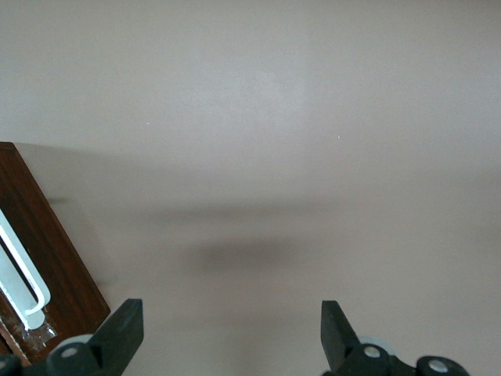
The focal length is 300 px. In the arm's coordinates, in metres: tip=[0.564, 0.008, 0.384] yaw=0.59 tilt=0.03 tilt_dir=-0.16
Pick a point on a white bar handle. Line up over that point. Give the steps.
White bar handle: pixel (19, 277)
Spot straight below the gripper: (239, 180)
Error right in the picture ~ -0.291 m
Error up in the picture ~ -0.101 m
Picture right, in the arm's axes = (cos(yaw), sin(yaw)) = (cos(0.59), sin(0.59)) = (0.831, 0.556)
Picture up, in the arm's axes = (-sin(yaw), cos(yaw)) = (-0.556, 0.831)
Move = error right * picture right + error up * picture up = -0.291 * (0.831, 0.556) + (-0.101) * (-0.556, 0.831) = (-0.186, -0.246) m
New position = tip + move = (0.564, 0.008) + (-0.186, -0.246) = (0.378, -0.238) m
Distance to move = sqrt((-0.186)**2 + (-0.246)**2) = 0.308 m
Lined up to begin with (within 0.02 m)? 0.308 >= 0.02, so no
